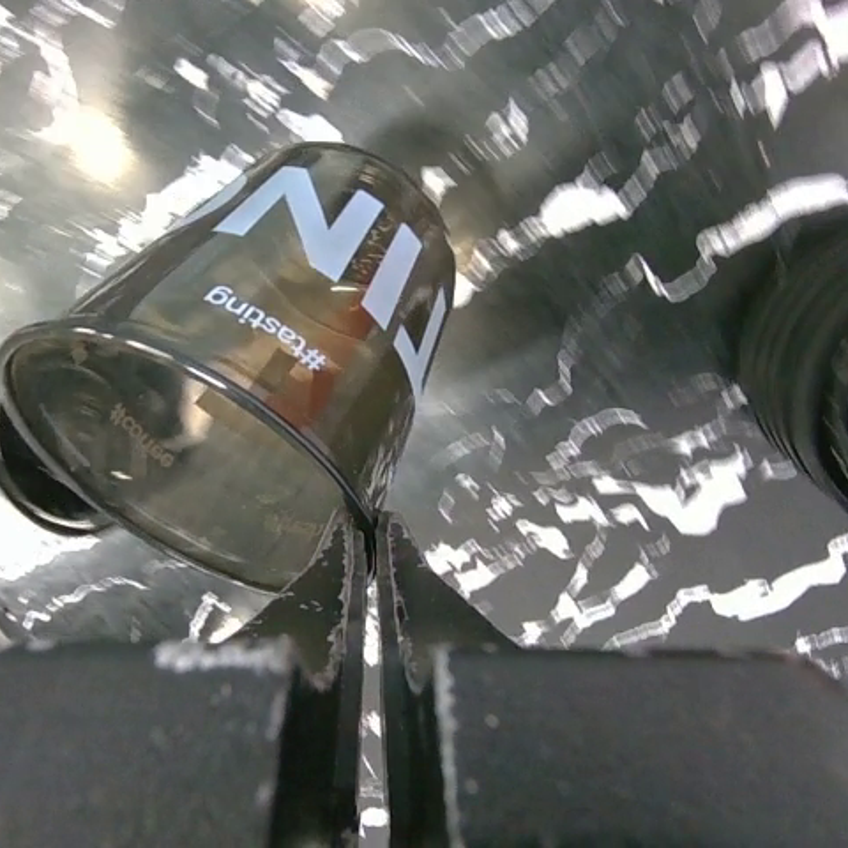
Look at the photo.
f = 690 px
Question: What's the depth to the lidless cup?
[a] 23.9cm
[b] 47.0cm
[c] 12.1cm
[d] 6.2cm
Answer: [c]

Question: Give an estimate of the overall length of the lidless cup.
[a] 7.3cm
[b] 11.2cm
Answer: [b]

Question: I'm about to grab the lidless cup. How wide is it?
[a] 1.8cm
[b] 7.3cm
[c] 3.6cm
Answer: [b]

